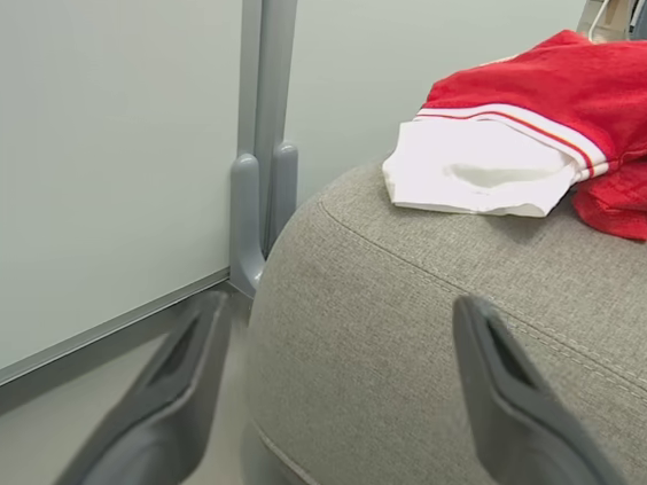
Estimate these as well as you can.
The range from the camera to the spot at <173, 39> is 553 millimeters.
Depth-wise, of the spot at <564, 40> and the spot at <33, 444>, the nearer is the spot at <564, 40>.
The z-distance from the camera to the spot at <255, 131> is 692 millimeters.
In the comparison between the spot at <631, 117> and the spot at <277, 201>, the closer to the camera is the spot at <631, 117>.
